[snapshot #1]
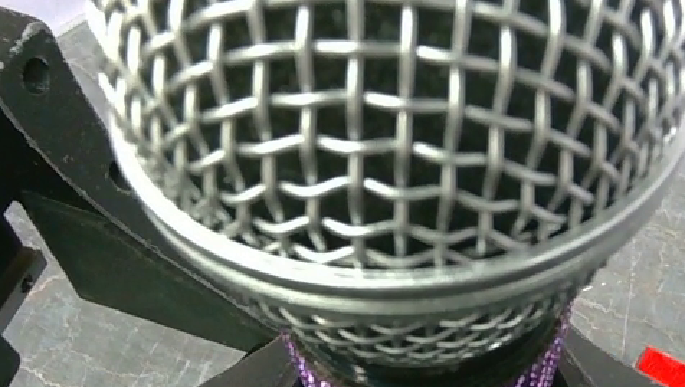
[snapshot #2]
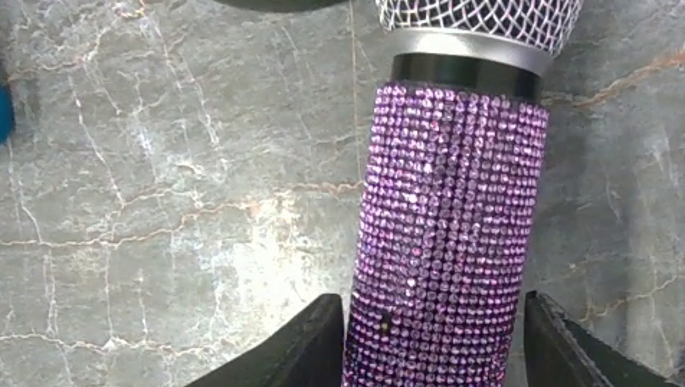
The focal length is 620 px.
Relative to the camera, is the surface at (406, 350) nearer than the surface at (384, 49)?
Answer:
yes
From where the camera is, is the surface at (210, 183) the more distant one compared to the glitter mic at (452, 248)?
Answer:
yes
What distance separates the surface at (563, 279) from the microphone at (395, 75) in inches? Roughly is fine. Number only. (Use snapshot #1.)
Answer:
1
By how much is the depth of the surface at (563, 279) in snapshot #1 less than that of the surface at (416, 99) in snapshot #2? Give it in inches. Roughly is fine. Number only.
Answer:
3
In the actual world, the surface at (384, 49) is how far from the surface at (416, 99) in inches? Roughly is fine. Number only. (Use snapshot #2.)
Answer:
2
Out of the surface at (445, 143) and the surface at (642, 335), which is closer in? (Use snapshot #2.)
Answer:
surface at (445, 143)
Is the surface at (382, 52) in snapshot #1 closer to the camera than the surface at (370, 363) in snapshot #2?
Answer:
yes
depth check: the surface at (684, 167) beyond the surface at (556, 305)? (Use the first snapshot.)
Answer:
yes
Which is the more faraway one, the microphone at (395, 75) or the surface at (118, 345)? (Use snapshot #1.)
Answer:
surface at (118, 345)
